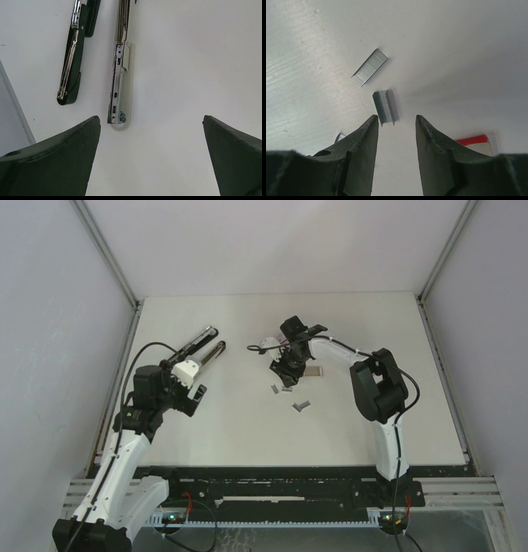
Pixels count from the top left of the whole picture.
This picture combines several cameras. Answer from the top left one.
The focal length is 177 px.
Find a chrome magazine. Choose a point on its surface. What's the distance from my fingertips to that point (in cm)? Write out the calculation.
Where the fingertips would meet: pixel (151, 120), depth ≈ 14.9 cm
Chrome magazine: pixel (119, 77), depth ≈ 28.7 cm
Forward = object depth − fingertip depth = 28.7 − 14.9 = 13.8 cm
Right of the fingertips ≈ -5.5 cm
Down from the fingertips ≈ -5.3 cm
Straight-line distance = √(forward² + right² + down²) = √(13.8² + (-5.5)² + (-5.3)²) = 15.8 cm
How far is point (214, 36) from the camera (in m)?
0.275
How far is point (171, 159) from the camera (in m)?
0.284
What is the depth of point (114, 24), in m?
0.325
